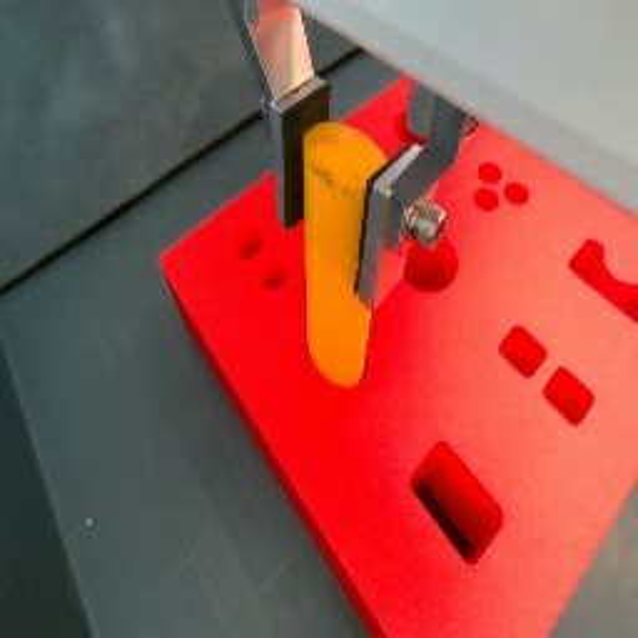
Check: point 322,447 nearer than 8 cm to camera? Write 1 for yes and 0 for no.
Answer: 0
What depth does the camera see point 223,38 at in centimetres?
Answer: The depth is 34.8 cm.
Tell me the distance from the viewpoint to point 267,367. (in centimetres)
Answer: The camera is 19.9 cm from point 267,367.
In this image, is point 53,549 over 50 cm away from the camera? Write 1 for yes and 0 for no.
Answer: 0
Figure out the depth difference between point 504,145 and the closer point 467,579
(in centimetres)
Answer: Approximately 11.1 cm.
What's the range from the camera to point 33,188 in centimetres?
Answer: 29.4 cm or so.
